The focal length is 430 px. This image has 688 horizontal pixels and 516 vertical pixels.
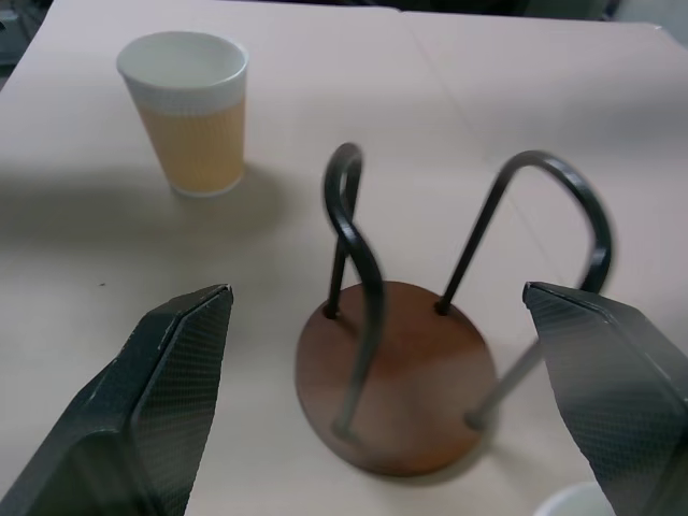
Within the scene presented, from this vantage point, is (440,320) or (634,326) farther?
(440,320)

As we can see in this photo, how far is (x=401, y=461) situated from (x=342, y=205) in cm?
13.1

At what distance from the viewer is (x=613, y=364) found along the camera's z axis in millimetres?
71

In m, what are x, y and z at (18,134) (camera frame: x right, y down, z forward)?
(-0.237, -0.091, 0.311)

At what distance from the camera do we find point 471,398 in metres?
0.215

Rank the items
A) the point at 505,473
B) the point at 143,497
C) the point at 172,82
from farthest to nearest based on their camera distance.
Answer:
the point at 172,82 → the point at 505,473 → the point at 143,497

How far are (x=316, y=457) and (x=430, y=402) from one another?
0.062m

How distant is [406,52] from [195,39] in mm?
272

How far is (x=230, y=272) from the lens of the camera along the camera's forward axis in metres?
0.253

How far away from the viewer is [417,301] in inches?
9.71

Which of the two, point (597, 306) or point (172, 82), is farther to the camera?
point (172, 82)

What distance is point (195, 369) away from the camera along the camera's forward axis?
0.077 meters

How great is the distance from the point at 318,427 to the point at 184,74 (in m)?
0.218

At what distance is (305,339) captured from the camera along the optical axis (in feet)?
0.746

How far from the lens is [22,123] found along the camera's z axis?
32.0 centimetres

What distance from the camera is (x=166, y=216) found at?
0.907 ft

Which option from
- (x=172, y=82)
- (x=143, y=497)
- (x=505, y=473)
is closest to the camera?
(x=143, y=497)

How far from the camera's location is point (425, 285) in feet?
0.840

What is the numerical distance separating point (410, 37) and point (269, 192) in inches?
12.28

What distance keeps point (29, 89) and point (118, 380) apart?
0.395m

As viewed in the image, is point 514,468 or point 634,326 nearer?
point 634,326

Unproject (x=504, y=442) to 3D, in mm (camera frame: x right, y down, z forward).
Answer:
(81, 90, 205)

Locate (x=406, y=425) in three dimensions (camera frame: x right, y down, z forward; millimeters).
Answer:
(33, 81, 204)
